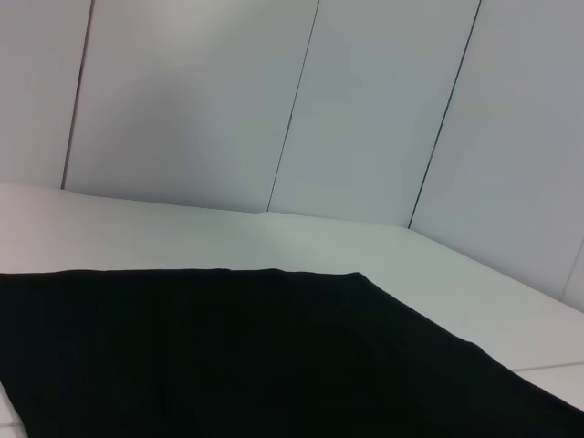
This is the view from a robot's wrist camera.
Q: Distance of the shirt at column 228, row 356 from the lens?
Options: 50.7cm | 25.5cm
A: 50.7cm
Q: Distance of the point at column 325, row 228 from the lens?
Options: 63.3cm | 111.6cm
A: 111.6cm
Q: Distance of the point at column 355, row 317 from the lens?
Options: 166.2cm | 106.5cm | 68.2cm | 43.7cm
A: 68.2cm
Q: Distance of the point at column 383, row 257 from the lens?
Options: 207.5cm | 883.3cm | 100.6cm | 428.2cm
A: 100.6cm
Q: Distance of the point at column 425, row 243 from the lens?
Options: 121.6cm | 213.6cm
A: 121.6cm
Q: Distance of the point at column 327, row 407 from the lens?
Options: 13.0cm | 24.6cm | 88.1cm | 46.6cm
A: 46.6cm
